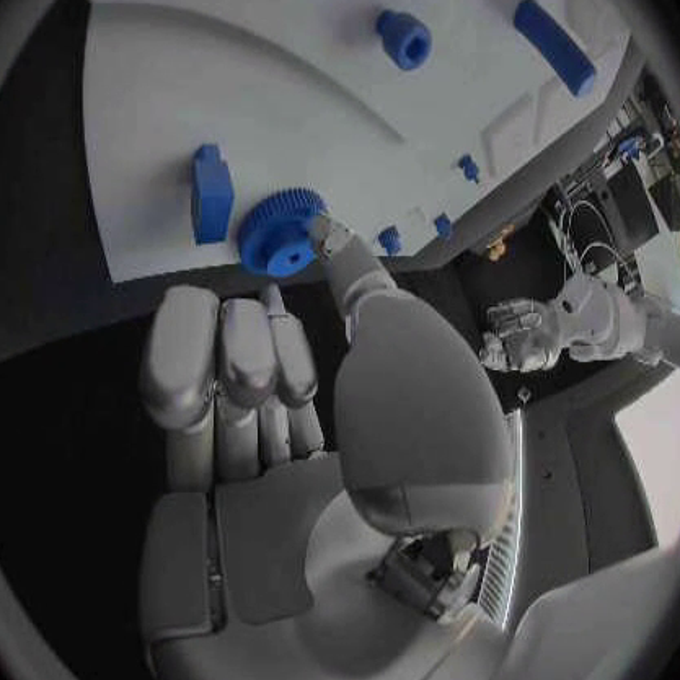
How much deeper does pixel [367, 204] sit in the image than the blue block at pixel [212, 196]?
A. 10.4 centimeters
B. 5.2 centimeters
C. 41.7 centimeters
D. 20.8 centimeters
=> A.
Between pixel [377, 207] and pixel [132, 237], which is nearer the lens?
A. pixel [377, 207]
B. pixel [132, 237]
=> B.
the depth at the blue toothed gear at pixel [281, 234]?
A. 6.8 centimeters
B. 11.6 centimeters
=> B.
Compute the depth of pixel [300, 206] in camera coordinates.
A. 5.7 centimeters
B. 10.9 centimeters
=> B.
